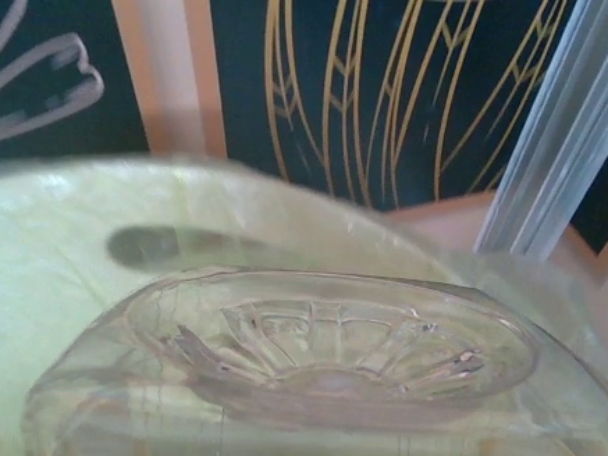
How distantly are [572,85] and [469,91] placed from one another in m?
0.065

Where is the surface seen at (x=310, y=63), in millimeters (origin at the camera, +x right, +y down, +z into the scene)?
(4, -87, 299)

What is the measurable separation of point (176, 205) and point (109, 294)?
48 mm

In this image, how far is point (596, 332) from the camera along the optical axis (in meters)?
0.404

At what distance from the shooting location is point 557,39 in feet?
1.115

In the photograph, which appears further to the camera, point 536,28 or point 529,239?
point 529,239

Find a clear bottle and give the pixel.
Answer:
(338, 409)

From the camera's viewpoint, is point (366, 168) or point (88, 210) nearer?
point (88, 210)

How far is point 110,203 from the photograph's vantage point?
17.8cm

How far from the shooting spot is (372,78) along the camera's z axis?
318 mm

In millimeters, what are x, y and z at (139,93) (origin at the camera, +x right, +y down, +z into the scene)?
(-83, -67, 280)

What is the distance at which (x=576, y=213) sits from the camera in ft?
1.344

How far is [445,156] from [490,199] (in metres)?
0.079

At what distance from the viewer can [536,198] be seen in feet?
1.341

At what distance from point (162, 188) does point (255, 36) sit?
132mm

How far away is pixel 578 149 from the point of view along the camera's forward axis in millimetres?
370

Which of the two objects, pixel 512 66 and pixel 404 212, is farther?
pixel 404 212

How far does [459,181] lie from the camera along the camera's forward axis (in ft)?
1.355
